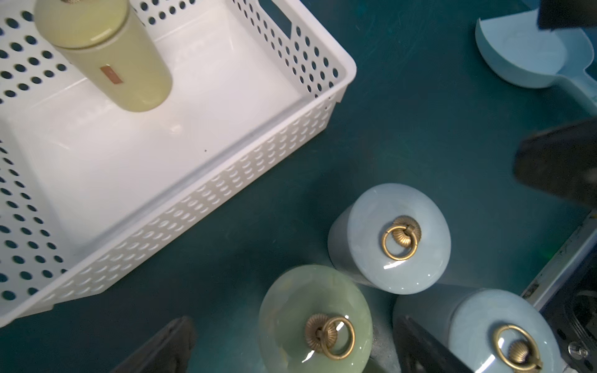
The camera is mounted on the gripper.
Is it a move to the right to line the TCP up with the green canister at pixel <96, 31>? no
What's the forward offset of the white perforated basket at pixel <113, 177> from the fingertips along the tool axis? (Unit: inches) approx. 6.3 inches
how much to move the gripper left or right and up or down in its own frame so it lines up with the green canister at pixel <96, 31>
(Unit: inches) 6.6 inches to the left, 5.1 inches up
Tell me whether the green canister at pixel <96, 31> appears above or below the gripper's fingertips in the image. above
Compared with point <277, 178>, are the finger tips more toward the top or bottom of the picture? bottom
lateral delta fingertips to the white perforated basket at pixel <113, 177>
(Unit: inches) 8.1 inches to the left
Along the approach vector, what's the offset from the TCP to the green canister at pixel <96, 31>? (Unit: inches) approx. 6.2 inches
